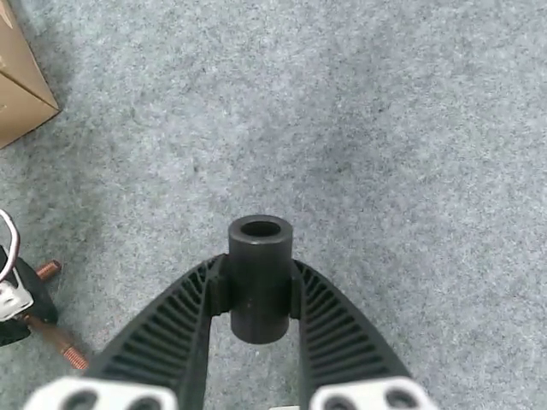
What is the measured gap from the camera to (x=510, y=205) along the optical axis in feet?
0.871

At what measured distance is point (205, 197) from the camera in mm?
287

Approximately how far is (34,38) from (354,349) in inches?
15.00

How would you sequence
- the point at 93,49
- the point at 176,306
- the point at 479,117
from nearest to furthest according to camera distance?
the point at 176,306
the point at 479,117
the point at 93,49

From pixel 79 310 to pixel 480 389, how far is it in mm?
276

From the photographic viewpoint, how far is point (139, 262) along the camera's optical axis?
0.922 ft

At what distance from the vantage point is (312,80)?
299 mm

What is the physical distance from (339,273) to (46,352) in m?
0.215

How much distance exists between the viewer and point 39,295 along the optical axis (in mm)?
246

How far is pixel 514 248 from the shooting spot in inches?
10.20

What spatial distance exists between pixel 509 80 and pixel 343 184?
0.479 feet

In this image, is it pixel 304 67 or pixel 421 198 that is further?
pixel 304 67

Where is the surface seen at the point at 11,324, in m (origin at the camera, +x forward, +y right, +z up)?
(0.237, -0.166, -0.073)

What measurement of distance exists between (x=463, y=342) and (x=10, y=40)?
38.4 centimetres

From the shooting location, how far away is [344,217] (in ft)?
0.901

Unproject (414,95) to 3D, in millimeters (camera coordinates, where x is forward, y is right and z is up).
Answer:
(290, 99, 83)

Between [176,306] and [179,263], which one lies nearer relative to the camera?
[176,306]

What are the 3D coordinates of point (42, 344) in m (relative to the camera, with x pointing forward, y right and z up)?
(0.275, -0.170, -0.099)

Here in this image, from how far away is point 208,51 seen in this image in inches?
12.34

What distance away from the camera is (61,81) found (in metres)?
0.320

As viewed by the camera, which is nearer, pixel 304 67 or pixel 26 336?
pixel 26 336

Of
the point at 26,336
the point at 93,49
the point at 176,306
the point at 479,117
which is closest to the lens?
the point at 176,306

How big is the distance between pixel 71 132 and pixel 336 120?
21.0cm
